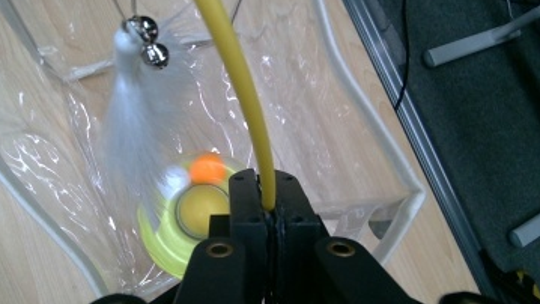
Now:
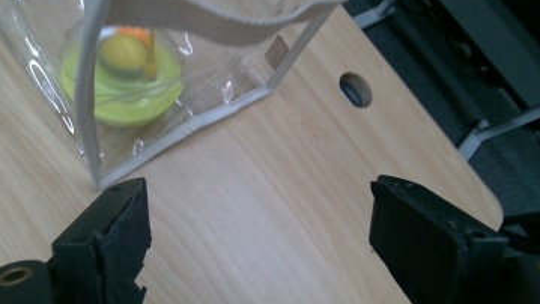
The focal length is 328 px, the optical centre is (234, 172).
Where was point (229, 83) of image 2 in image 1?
hidden
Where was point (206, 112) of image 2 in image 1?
hidden
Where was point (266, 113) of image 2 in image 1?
hidden
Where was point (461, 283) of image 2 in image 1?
on the gripper
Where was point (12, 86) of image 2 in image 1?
[87, 204]
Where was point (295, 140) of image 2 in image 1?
hidden
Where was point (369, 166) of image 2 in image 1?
hidden
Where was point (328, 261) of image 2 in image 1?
out of view
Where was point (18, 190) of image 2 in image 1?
[79, 287]
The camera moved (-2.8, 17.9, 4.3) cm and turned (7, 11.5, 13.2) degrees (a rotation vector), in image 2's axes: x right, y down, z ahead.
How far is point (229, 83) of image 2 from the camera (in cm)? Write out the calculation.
In image 1: hidden, so can't triangulate
Depth by eye ≈ 32.6 cm
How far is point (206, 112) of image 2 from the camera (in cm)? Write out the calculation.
In image 1: hidden, so can't triangulate
Depth by eye ≈ 29.1 cm
